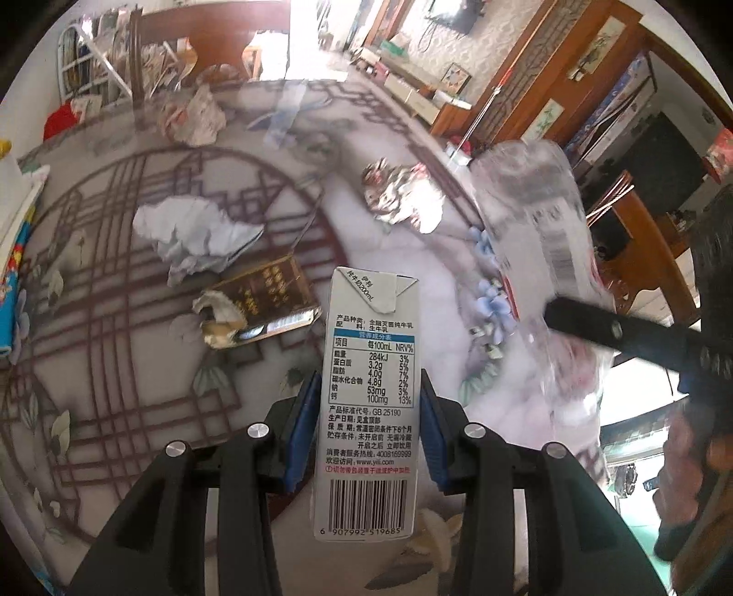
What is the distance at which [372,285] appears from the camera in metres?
0.115

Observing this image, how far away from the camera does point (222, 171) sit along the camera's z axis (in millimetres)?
256

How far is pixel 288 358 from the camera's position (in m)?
0.196

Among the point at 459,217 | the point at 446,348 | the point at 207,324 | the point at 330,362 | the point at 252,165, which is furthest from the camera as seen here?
the point at 459,217

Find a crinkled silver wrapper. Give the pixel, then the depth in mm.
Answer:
(398,196), 254 mm

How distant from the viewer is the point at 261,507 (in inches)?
2.02

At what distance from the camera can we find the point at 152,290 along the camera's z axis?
0.180m

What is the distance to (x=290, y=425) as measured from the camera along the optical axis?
0.264 ft

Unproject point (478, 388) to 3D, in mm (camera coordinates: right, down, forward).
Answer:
(101, 72, 234)

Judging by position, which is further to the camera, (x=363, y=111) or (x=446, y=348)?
(x=363, y=111)

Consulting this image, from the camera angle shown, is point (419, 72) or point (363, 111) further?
point (419, 72)

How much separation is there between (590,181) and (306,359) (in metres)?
3.790

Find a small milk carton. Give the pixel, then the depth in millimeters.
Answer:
(369, 390), 99 millimeters

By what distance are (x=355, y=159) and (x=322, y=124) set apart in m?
0.100

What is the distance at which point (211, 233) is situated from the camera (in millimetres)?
170

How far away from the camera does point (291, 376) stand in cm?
19.1

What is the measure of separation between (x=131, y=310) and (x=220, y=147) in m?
0.228

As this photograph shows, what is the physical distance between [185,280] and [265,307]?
0.256 ft

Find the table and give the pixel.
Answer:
(114,284)

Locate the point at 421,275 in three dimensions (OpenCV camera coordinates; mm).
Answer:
(54, -33, 271)
